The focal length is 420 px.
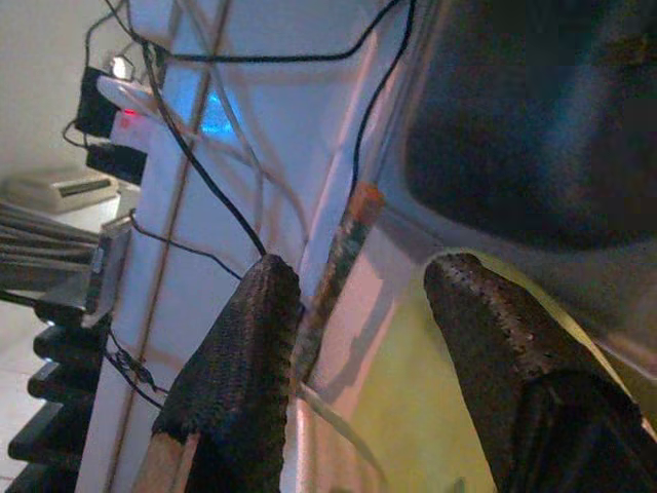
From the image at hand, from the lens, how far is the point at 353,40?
450mm

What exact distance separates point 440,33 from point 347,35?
101 millimetres

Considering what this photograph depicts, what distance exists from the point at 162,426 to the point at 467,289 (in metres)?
0.060

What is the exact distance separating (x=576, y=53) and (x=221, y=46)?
362mm

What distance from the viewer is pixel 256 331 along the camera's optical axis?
0.072 m

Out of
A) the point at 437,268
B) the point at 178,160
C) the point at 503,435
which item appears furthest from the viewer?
the point at 178,160

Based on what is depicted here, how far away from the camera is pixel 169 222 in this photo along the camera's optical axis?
1.505 feet

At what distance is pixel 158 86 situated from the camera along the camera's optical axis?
0.421 metres

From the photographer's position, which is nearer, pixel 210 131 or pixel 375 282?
pixel 375 282

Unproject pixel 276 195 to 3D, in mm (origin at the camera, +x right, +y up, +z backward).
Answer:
(-65, 60, -482)

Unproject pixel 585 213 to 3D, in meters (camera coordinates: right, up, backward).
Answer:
(0.236, 0.033, -0.385)

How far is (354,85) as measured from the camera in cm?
46.1

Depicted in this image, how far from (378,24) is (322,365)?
36.8 centimetres

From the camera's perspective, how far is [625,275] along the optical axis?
0.397 ft

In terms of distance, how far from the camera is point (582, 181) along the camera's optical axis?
1.314ft

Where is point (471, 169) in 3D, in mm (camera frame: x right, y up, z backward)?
(140, 78, -415)

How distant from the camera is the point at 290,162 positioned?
0.476 m

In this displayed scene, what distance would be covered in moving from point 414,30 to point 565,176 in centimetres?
22.5

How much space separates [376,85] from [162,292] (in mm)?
342

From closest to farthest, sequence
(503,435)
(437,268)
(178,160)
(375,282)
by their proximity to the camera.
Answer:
(503,435) → (437,268) → (375,282) → (178,160)

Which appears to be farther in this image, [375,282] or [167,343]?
[167,343]

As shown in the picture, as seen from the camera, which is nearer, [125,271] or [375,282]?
[375,282]

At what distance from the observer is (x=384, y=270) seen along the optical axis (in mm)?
334
